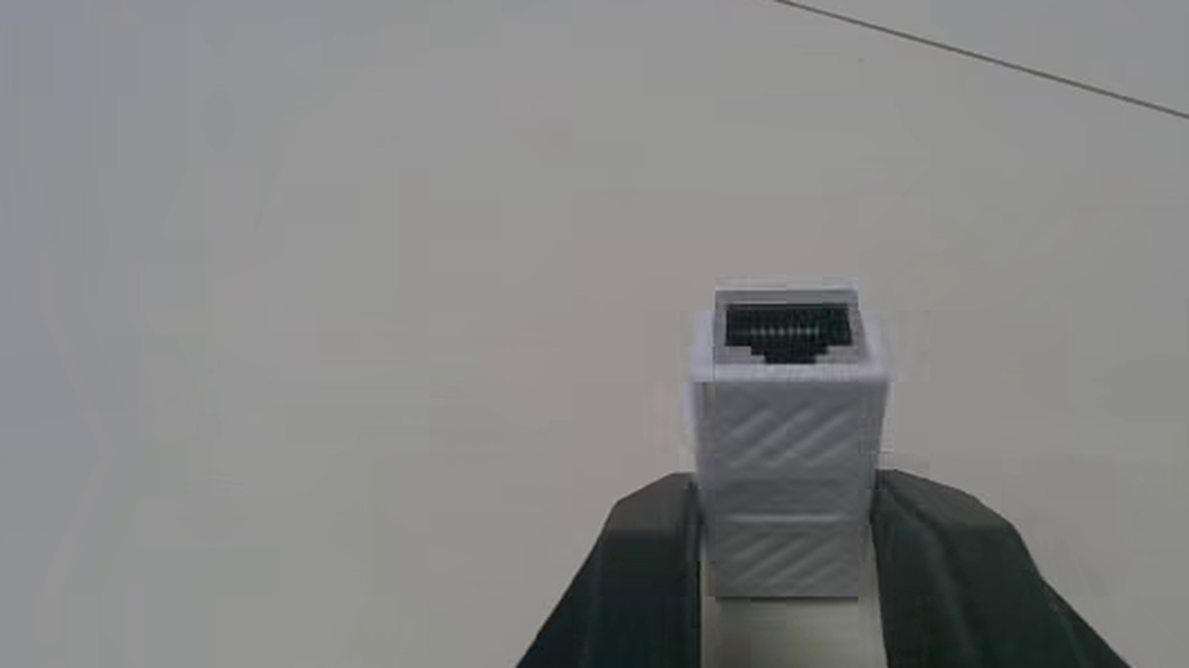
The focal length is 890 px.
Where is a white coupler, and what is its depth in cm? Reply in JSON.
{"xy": [781, 405], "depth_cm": 8.8}
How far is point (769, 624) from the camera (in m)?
0.11
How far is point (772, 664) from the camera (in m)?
0.10
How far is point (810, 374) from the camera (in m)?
0.09
